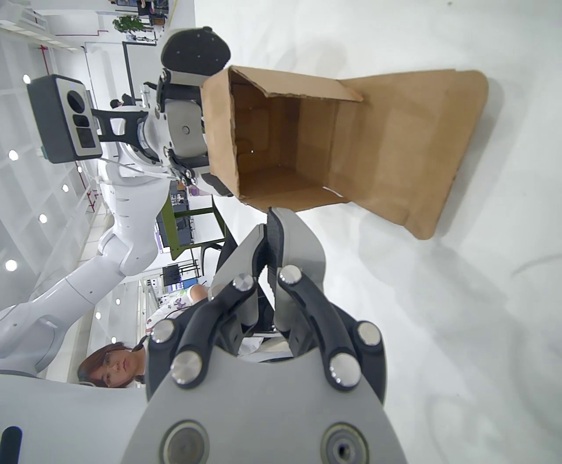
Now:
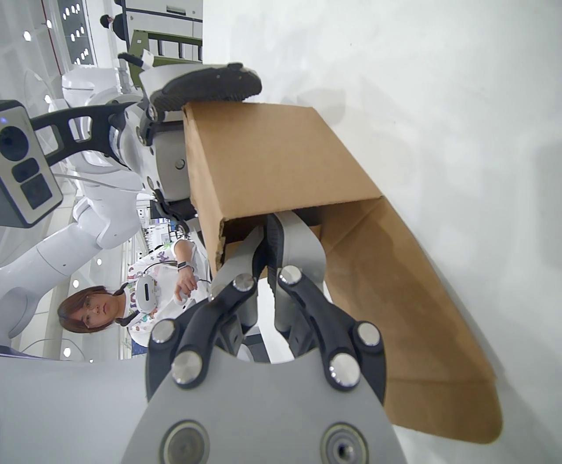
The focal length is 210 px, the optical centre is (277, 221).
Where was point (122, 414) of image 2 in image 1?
hidden
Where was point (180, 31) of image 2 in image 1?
hidden
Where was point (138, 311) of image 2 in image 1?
hidden
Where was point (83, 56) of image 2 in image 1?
hidden
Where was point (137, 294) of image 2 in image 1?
hidden
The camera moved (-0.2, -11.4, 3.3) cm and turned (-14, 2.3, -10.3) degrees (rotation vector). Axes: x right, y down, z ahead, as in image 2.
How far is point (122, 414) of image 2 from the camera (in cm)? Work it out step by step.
Match in image 1: hidden, so can't triangulate
Estimated depth: about 31.6 cm
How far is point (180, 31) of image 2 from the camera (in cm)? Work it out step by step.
Match in image 1: hidden, so can't triangulate
Estimated depth: about 107.5 cm
